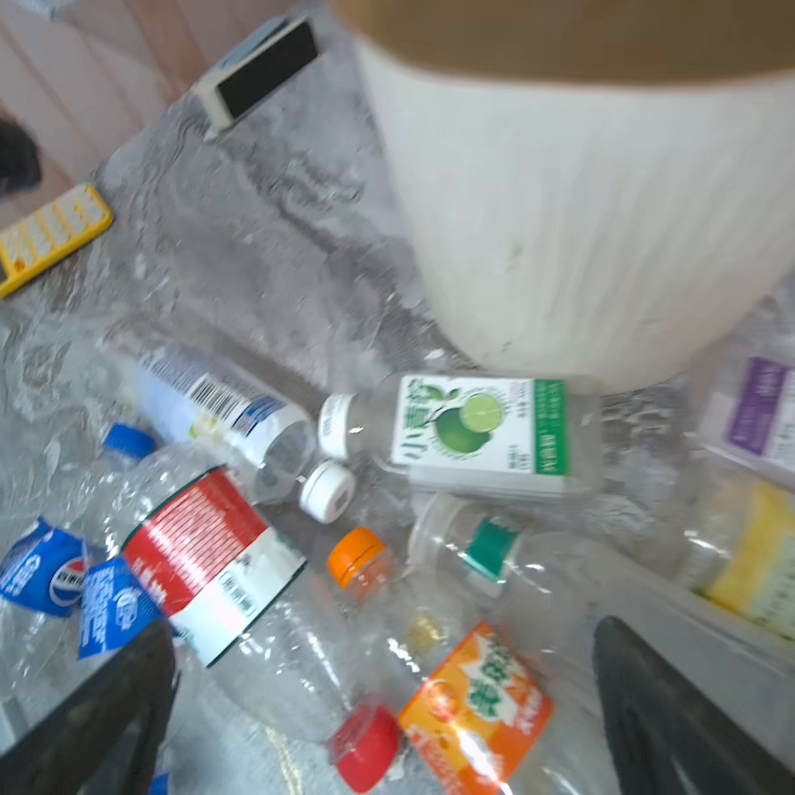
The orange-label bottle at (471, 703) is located 11.3 cm from the end effector's fingertips.
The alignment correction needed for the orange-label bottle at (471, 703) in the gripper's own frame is 3.8 cm to the right and 9.7 cm down.
